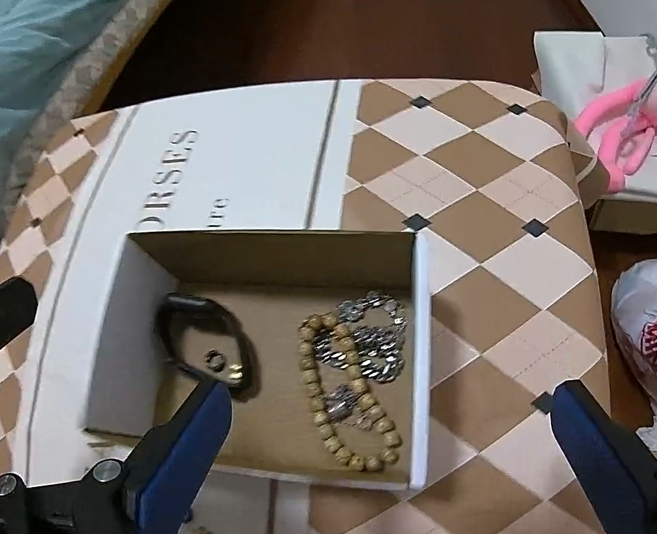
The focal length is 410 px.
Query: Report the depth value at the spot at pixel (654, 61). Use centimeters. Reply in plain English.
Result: The spot at pixel (654, 61) has a depth from the camera of 57.9 cm.
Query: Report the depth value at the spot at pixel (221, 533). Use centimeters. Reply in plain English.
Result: The spot at pixel (221, 533) has a depth from the camera of 21.4 cm.
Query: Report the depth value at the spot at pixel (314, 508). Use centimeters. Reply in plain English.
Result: The spot at pixel (314, 508) has a depth from the camera of 21.3 cm.
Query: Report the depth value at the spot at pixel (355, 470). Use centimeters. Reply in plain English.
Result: The spot at pixel (355, 470) has a depth from the camera of 21.6 cm.
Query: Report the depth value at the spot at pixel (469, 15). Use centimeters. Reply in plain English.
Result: The spot at pixel (469, 15) has a depth from the camera of 108.0 cm.
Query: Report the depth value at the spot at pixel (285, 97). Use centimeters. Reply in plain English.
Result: The spot at pixel (285, 97) has a depth from the camera of 35.8 cm.
